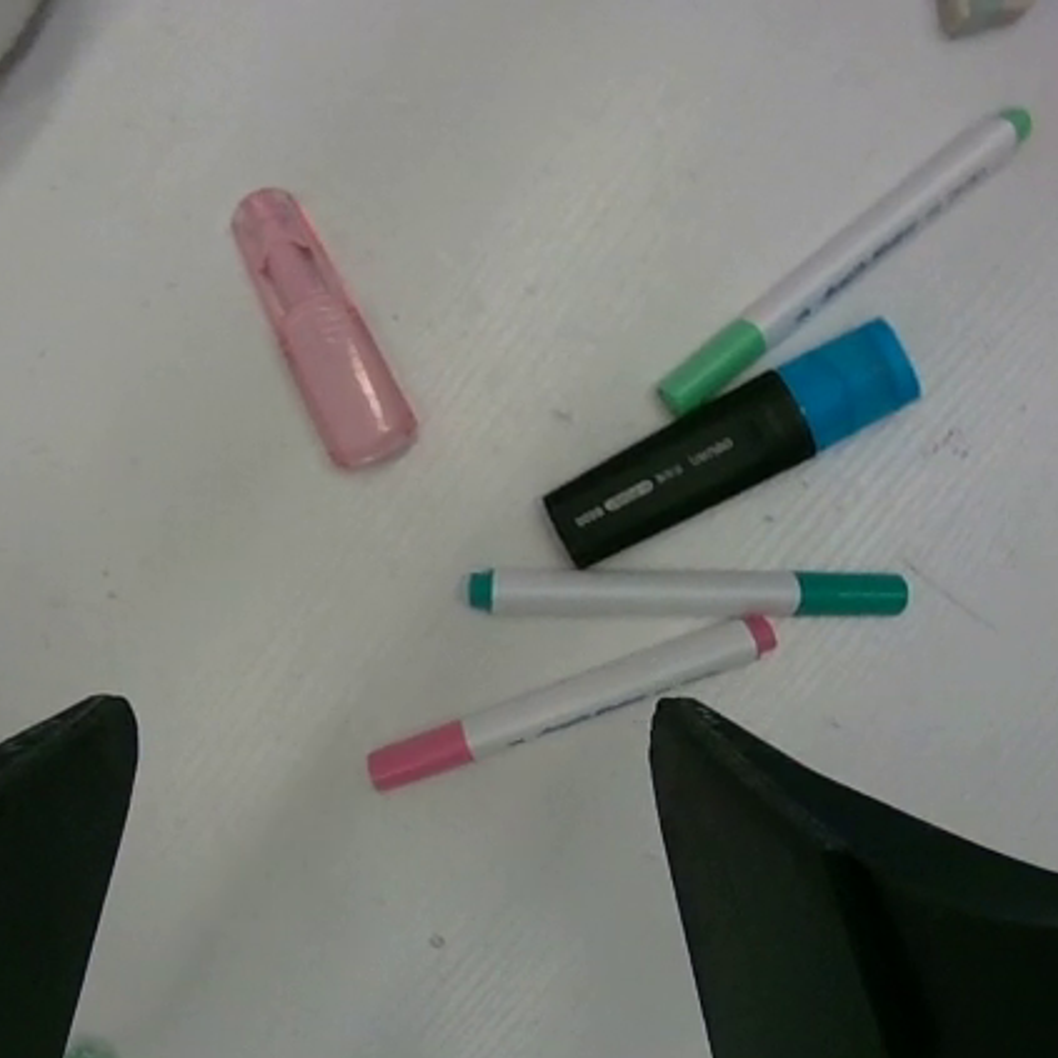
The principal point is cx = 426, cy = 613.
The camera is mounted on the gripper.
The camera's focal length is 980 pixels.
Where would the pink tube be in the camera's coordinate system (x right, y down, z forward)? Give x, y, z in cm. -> (-2.9, -8.0, 27.6)
